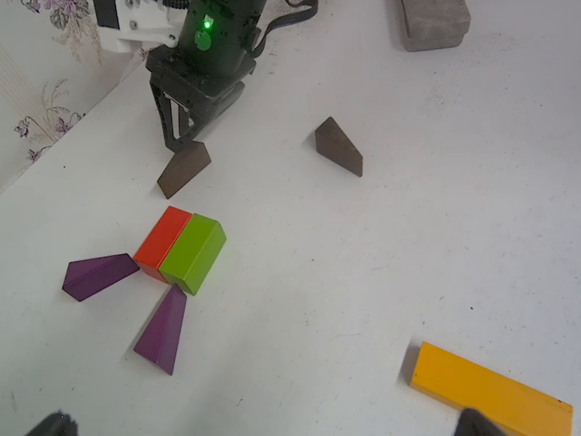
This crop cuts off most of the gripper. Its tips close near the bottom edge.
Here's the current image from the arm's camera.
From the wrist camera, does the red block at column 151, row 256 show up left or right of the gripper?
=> left
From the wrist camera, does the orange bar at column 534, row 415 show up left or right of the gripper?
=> right
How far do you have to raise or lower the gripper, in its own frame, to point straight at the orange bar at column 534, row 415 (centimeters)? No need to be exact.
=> down: 13 cm
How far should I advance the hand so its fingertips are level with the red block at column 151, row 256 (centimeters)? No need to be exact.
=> about 23 cm
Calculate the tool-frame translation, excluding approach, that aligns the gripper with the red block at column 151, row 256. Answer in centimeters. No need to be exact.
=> left: 10 cm / down: 10 cm
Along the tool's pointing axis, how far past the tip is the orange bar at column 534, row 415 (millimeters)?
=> about 97 mm
